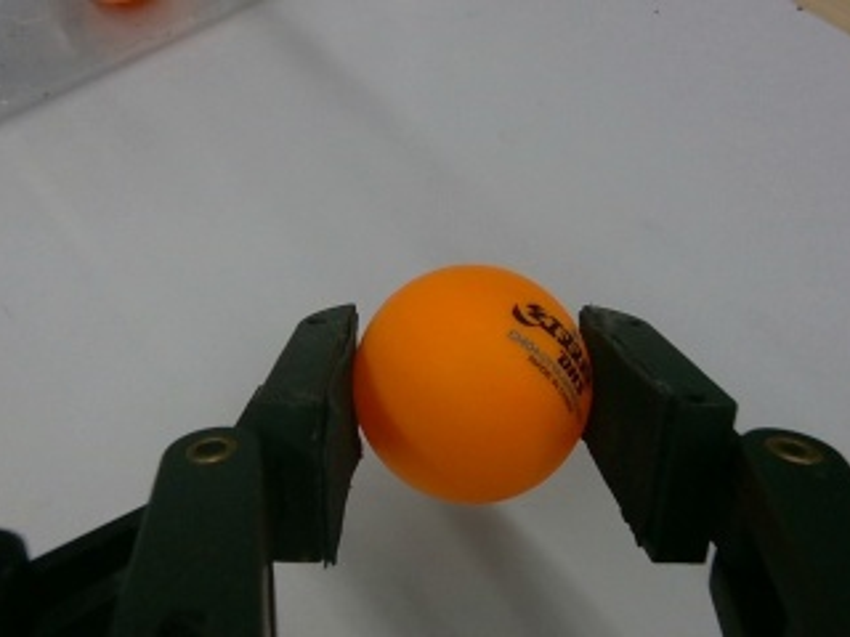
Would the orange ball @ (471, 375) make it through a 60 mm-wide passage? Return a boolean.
True

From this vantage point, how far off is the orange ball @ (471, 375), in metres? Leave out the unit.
0.071

